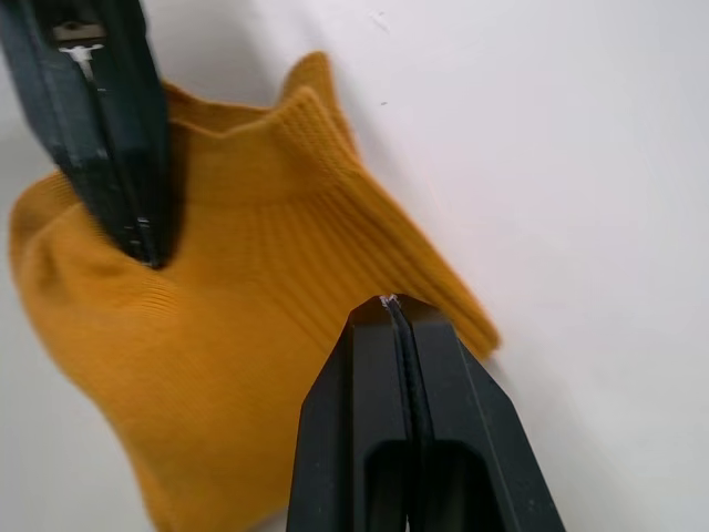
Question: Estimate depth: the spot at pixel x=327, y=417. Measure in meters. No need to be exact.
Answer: 0.06 meters

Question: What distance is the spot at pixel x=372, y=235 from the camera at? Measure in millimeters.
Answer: 104 millimeters

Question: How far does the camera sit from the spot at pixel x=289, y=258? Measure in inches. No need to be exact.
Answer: 4 inches

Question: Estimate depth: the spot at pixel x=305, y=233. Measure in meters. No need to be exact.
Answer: 0.11 meters

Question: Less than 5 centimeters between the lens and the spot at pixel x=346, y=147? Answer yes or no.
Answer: No

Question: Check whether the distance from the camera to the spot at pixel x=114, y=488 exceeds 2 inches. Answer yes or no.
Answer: Yes

